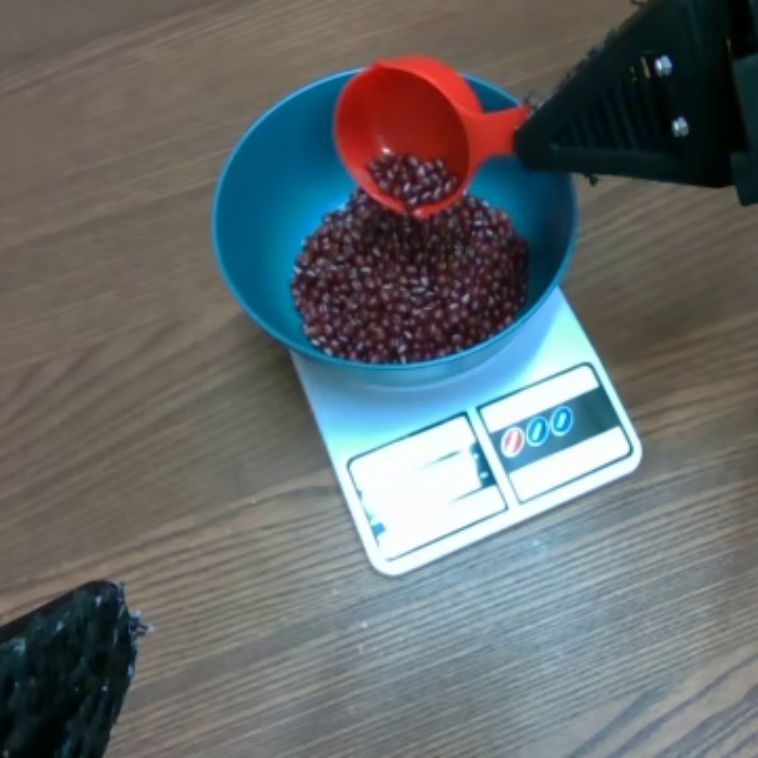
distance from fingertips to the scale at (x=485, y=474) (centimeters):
25.8
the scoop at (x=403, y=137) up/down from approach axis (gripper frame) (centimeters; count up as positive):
3.7
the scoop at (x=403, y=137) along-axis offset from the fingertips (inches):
9.4
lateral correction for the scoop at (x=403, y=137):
left
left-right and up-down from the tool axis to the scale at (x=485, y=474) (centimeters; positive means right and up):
[1.0, -12.6]
